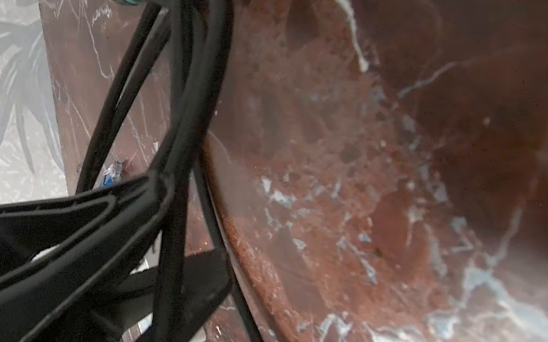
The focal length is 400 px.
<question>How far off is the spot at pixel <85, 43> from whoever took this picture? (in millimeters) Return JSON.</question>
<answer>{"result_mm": 335}</answer>
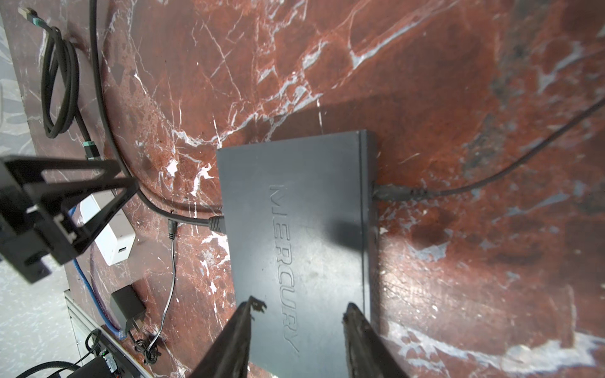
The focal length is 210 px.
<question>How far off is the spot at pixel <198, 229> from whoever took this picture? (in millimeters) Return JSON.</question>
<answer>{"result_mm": 217}</answer>
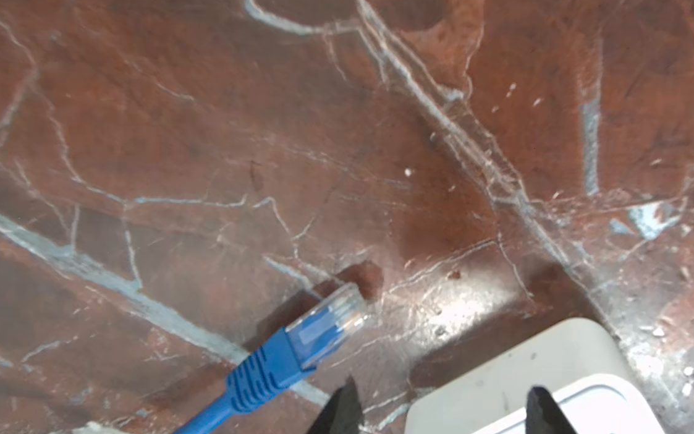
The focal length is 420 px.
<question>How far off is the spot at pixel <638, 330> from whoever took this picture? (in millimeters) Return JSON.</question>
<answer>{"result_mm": 107}</answer>
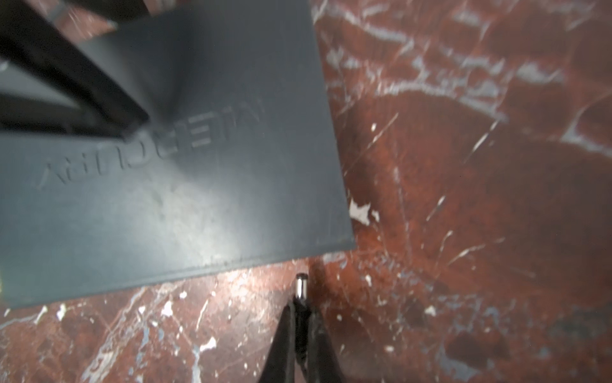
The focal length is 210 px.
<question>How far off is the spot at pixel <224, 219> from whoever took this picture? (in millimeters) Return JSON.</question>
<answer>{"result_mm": 86}</answer>
